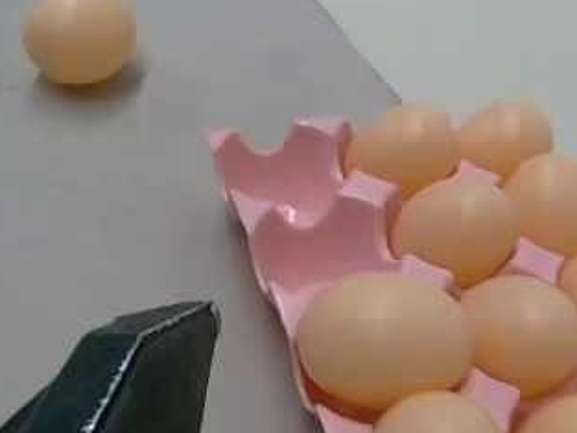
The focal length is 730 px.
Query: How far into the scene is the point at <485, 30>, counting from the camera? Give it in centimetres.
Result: Approx. 43.5 cm
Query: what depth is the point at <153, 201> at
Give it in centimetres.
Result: Approx. 28.6 cm
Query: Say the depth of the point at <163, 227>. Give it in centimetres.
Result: Approx. 27.7 cm
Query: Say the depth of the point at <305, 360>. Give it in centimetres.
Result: Approx. 20.0 cm
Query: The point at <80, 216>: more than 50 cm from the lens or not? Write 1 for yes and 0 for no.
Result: 0
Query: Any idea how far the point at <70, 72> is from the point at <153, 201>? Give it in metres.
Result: Approx. 0.066 m
